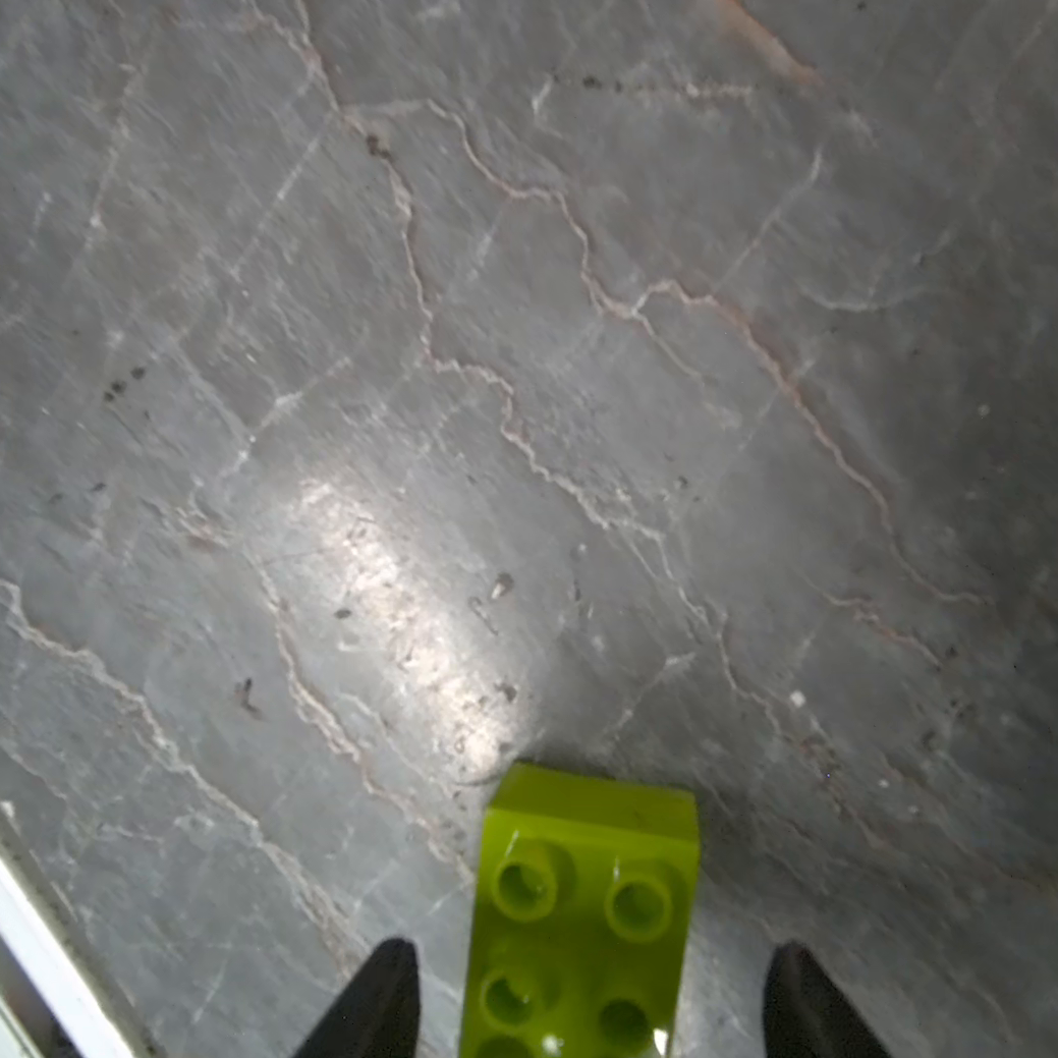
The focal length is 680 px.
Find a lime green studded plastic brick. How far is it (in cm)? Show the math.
Location: (586, 890)
Edge pixels: (469, 977), (676, 999)
Size in the image = sqrt((676 - 469)^2 + (999 - 977)^2) = 208 px
Physical size: about 3.0 cm
Depth = focal length * physical size / size in the image = 680 * 3.0 / 208 = 9.8 cm
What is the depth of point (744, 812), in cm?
11.4
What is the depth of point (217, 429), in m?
0.12
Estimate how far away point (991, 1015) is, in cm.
11.3
